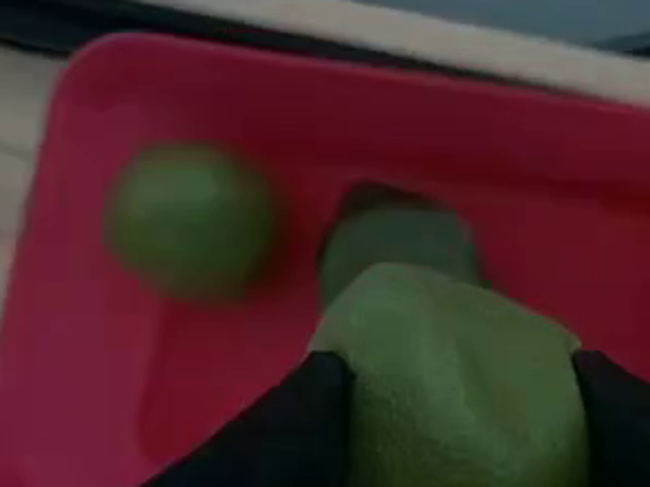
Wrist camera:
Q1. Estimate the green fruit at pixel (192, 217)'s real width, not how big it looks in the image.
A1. 1.6in

